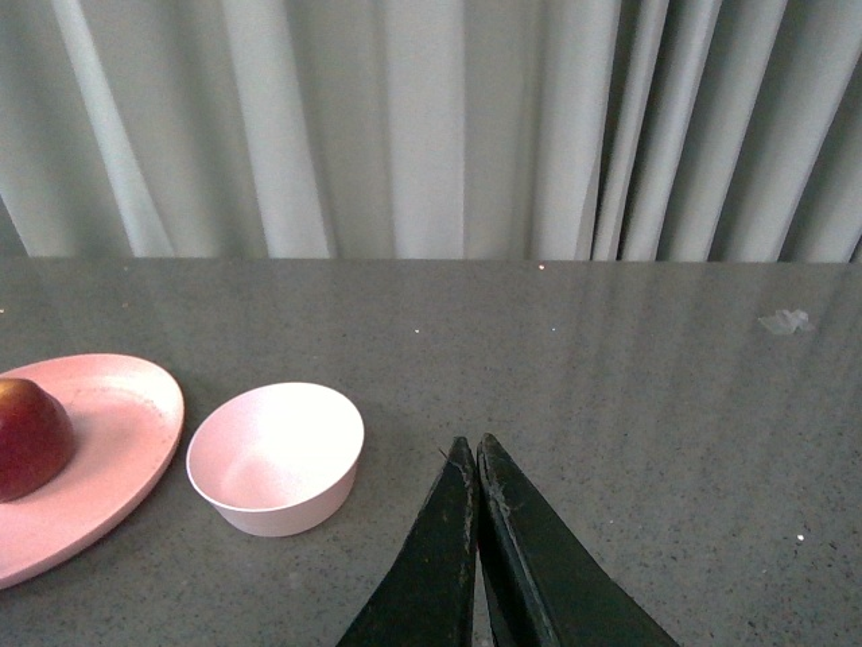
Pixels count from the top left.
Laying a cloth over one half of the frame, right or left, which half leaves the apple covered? Left.
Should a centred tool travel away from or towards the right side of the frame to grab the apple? Away from.
